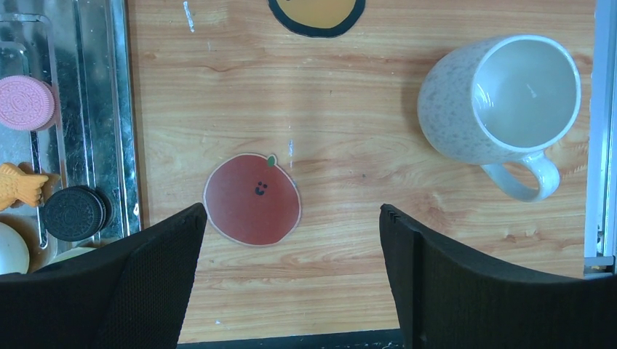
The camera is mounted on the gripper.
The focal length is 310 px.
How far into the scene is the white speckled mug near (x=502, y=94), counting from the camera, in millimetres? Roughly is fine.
Approximately 269 millimeters.
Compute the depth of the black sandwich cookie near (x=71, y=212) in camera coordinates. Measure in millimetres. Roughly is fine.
Maybe 258 millimeters.
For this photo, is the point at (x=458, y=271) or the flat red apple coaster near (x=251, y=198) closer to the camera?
The point at (x=458, y=271) is the nearer one.
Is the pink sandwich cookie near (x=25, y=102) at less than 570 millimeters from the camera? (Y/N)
Y
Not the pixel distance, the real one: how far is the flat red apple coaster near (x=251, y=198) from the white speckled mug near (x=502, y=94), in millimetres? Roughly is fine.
roughly 238 millimeters
